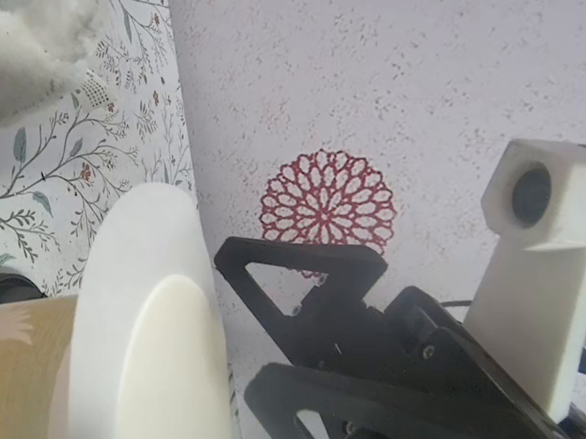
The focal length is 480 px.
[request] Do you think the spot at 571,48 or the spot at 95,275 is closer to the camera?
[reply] the spot at 95,275
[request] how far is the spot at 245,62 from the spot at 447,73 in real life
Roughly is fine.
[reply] 24cm
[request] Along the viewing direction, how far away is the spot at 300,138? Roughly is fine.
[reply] 72cm
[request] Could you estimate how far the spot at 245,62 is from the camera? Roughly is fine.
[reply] 70cm
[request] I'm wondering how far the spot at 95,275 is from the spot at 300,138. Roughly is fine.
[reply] 63cm
